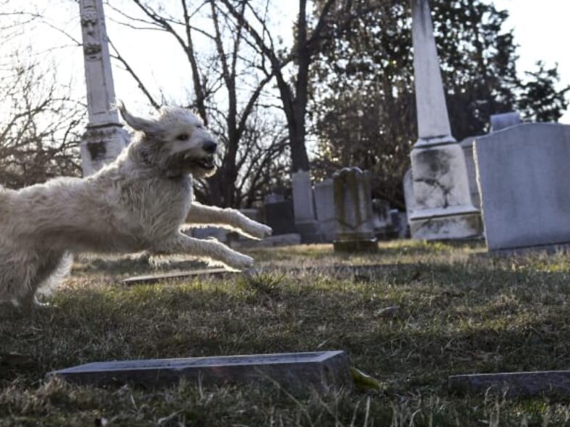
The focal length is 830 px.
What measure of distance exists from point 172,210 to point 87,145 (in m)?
7.62

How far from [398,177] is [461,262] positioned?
74.3 feet

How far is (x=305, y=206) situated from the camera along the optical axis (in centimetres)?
2507

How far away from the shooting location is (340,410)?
10.5 feet

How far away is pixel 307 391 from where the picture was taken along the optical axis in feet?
11.7

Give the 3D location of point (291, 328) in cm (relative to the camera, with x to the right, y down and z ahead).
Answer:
(4, 75, 543)

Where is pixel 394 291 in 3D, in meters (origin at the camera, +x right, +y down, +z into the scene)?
(0.85, 0.60, 6.51)

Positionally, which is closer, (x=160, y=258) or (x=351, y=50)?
(x=160, y=258)

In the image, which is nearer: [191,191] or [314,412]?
[314,412]

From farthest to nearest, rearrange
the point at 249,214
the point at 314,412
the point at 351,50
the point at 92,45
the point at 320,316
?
the point at 351,50
the point at 249,214
the point at 92,45
the point at 320,316
the point at 314,412

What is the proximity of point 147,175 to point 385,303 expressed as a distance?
1994mm

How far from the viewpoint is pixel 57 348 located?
4.94 meters

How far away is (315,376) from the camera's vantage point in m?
3.65

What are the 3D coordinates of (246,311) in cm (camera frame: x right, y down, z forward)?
(-27, 68, 582)

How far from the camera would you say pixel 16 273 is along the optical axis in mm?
5950

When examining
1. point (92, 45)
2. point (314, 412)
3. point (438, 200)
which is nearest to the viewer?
point (314, 412)

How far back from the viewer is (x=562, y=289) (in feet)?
21.3

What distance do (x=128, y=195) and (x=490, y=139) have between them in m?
5.85

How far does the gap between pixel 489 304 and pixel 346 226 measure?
8.02m

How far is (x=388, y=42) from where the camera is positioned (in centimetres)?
3357

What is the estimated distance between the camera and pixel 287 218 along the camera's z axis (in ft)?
85.3

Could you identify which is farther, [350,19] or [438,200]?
[350,19]

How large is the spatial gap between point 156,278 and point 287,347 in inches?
133
